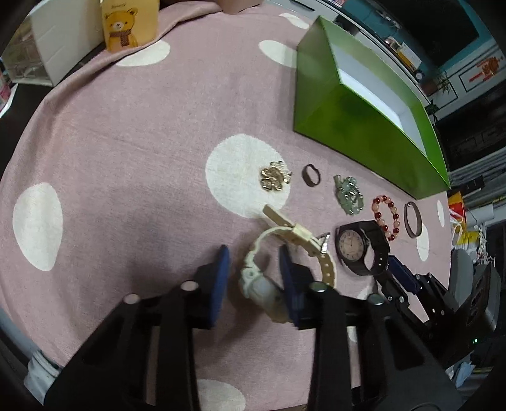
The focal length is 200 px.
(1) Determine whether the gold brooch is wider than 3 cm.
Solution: no
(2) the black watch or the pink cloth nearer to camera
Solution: pink cloth
